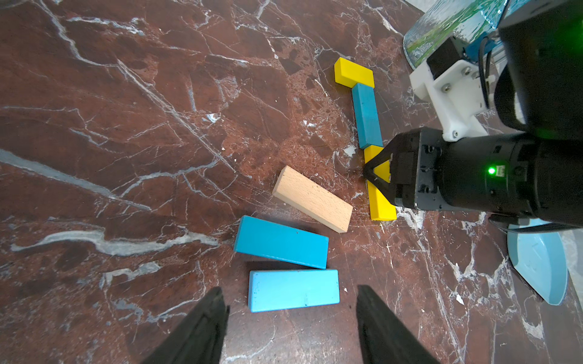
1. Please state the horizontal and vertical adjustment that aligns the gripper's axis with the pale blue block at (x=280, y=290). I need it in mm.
In gripper coordinates, pointing the fingers straight at the pale blue block at (x=280, y=290) calls for a shift of 8 mm left and 72 mm down.
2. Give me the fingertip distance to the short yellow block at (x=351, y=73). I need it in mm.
The fingertips are 288 mm from the short yellow block at (x=351, y=73).
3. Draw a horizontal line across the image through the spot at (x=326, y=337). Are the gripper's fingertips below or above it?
In the image, the gripper's fingertips are above the spot at (x=326, y=337).
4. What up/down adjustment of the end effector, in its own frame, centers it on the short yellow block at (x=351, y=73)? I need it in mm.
For the arm to point straight at the short yellow block at (x=351, y=73), its up/down shift in gripper coordinates is 85 mm up.
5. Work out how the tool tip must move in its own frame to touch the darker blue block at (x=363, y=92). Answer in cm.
Measured from the fingertips in gripper coordinates, the darker blue block at (x=363, y=92) lies 10.5 cm right, 6.2 cm up and 25.0 cm forward.
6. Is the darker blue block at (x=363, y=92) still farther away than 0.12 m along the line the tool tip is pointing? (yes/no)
Yes.
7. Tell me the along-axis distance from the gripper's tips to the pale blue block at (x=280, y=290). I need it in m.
Approximately 0.057 m.
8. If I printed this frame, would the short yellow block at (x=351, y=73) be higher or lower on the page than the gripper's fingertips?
The short yellow block at (x=351, y=73) is higher in the frame.
